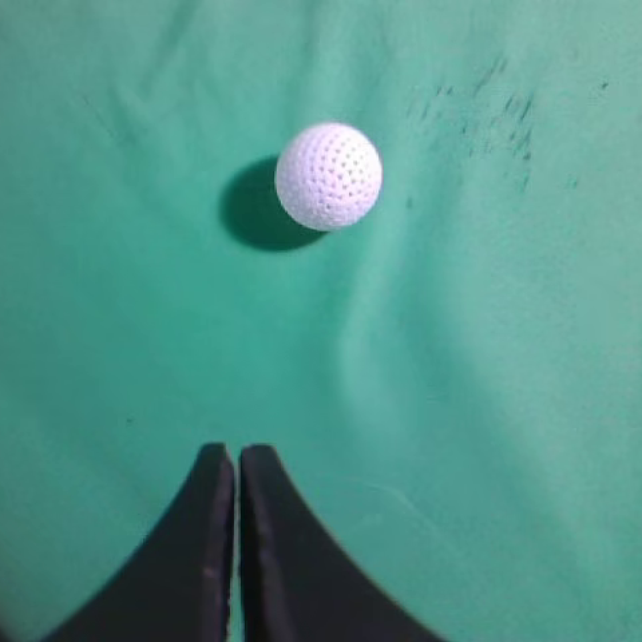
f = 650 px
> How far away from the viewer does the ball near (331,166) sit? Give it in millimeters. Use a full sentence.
Looking through the camera, the ball near (331,166) is about 238 millimeters away.
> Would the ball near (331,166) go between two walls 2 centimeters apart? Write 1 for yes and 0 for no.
0
